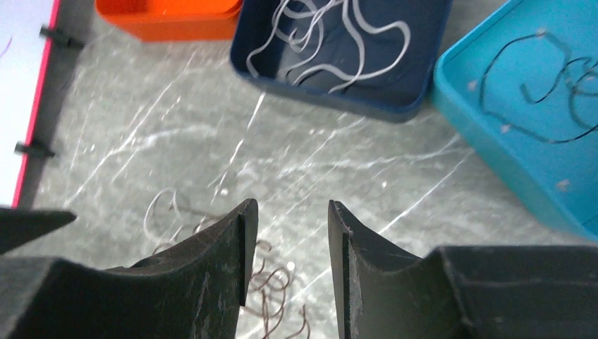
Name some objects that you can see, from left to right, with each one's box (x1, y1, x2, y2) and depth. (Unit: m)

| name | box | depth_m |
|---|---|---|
| white board | [0, 0, 59, 207] | 0.379 |
| dark blue bin | [231, 0, 452, 122] | 0.304 |
| white cable | [293, 0, 411, 93] | 0.284 |
| white cable | [329, 0, 365, 93] | 0.308 |
| light blue bin | [432, 0, 598, 241] | 0.285 |

